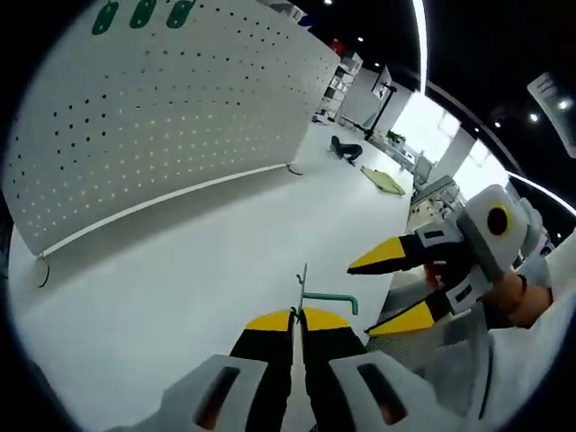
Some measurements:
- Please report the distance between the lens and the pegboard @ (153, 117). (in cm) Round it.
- The pegboard @ (153, 117) appears at a camera distance of 18 cm.
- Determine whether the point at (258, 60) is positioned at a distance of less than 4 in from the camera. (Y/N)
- N
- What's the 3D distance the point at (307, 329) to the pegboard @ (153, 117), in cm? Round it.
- As the crow flies, the point at (307, 329) to the pegboard @ (153, 117) is 30 cm.
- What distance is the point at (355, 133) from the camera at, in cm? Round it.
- The point at (355, 133) lies at roughly 181 cm from the camera.
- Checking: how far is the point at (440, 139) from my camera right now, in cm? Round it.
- Measured from the camera, the point at (440, 139) is 372 cm away.
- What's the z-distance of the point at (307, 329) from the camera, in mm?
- The point at (307, 329) sits 77 mm from the camera.
